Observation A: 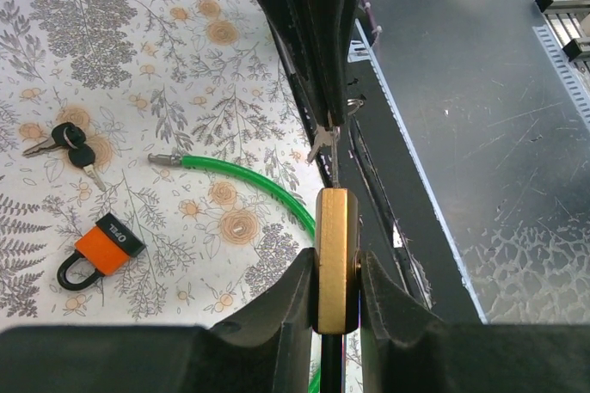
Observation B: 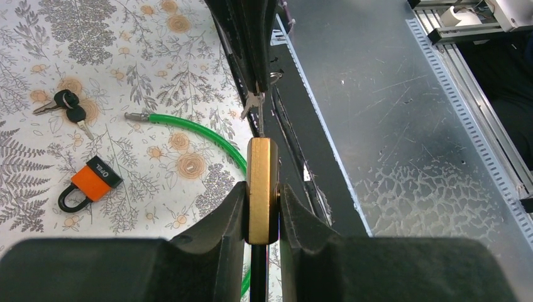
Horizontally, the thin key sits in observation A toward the left.
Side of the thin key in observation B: left.
